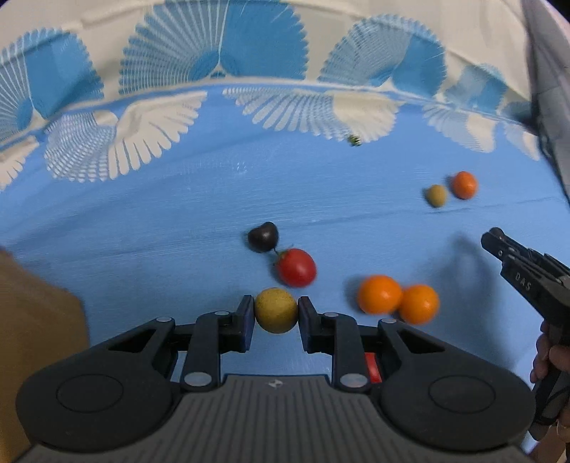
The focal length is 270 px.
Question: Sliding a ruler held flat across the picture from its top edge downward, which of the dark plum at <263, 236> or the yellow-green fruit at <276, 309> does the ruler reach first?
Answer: The dark plum

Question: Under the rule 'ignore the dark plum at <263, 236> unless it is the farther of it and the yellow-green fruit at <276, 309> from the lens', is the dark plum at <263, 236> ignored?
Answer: No

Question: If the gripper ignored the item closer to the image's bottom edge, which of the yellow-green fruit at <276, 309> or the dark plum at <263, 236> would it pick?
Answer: The dark plum

